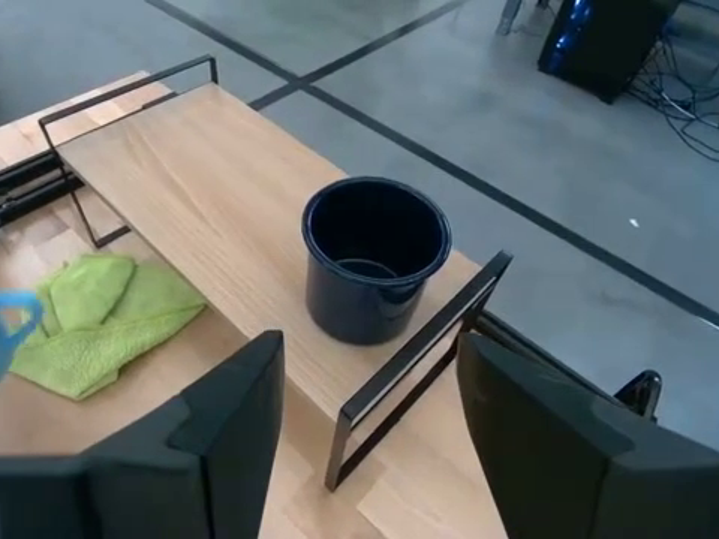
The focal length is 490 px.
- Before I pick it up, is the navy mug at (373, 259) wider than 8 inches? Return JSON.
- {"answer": false}
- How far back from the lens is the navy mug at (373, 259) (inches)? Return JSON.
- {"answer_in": 15.9}
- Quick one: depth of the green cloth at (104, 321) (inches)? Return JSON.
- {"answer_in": 20.2}
